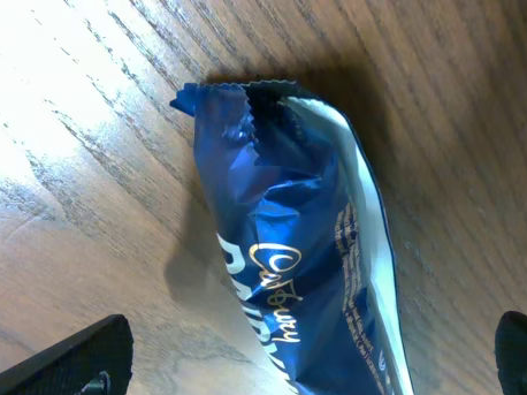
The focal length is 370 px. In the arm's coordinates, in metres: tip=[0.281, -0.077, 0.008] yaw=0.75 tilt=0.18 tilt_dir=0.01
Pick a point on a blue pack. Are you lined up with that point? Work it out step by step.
Blue pack: at (293, 199)
Going straight down, the gripper lands at: (306, 342)
Gap right in the image ≈ -0.003 m
Gap up in the image ≈ 0.047 m
Image right, in the arm's axes = (cos(yaw), sin(yaw)) = (cos(0.75), sin(0.75)) = (0.732, 0.682)
Image up, in the arm's axes = (-sin(yaw), cos(yaw)) = (-0.682, 0.732)
Move = gap right * image right + gap up * image up = -0.003 * (0.732, 0.682) + 0.047 * (-0.682, 0.732) = (-0.034, 0.032) m
Goal = tip + move = (0.281, -0.077) + (-0.034, 0.032) = (0.247, -0.045) m
Distance to move = sqrt((-0.034)^2 + 0.032^2) = 0.047 m
Lined up (within 0.02 m)? 0.047 >= 0.02, so no
